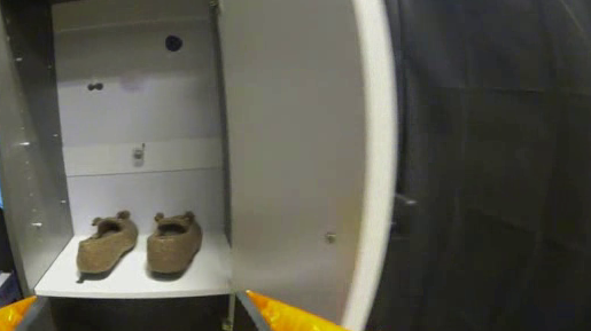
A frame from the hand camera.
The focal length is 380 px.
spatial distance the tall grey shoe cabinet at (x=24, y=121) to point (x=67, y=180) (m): 0.249
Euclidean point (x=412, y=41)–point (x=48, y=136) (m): 1.094
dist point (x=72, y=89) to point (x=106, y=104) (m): 0.083
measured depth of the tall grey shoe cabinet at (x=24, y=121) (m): 0.489
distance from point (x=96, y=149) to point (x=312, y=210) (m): 0.635
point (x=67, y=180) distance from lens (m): 0.699
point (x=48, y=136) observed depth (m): 0.603
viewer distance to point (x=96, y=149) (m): 0.712
